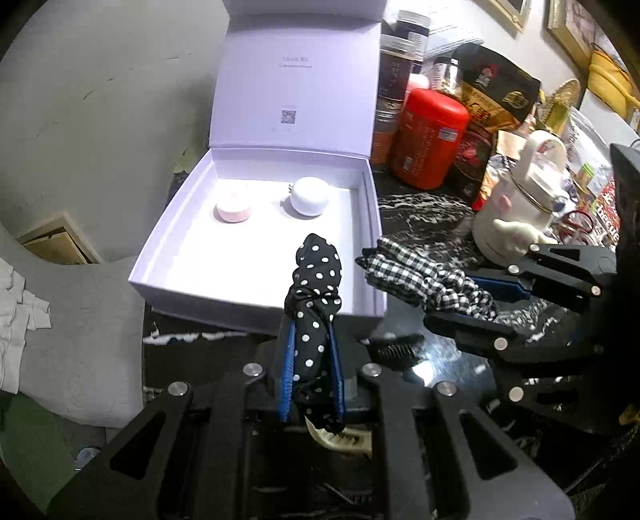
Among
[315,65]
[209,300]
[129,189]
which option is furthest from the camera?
[129,189]

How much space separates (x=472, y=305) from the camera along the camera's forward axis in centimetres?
11.6

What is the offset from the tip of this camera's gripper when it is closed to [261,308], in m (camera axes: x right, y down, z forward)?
(-0.038, 0.004, 0.048)

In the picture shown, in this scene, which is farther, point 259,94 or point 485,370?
point 259,94

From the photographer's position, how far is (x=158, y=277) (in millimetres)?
221

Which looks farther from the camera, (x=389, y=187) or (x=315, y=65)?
(x=389, y=187)

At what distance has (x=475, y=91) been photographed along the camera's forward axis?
0.907 ft

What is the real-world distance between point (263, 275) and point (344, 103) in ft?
0.797

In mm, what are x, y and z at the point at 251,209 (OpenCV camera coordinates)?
(-76, -58, 296)

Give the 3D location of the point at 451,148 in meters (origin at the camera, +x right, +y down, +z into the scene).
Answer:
(0.212, -0.165, 0.305)

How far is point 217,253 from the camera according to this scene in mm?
267

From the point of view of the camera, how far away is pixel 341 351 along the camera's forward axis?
9.1cm

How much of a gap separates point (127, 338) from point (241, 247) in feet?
1.488

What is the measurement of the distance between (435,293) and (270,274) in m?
0.176

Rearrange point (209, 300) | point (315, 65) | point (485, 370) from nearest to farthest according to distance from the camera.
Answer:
point (209, 300)
point (485, 370)
point (315, 65)

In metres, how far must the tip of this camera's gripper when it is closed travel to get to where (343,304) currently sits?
0.118

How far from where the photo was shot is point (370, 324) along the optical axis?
187 millimetres

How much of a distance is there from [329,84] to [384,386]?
1.105 ft

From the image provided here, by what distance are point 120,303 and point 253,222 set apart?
503mm

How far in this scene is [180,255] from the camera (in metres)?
0.261

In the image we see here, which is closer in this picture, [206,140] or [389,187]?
[389,187]

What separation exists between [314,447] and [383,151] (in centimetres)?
40.5

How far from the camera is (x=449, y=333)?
11.7 centimetres

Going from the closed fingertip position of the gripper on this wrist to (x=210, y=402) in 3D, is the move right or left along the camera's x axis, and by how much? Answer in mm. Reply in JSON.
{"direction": "left", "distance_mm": 32}

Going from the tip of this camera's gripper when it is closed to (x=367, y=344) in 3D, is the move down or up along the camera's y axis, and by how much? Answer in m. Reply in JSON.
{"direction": "down", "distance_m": 0.049}

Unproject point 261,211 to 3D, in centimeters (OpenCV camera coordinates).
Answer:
(-6.6, -5.8, 31.0)

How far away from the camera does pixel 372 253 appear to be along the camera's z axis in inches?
5.81
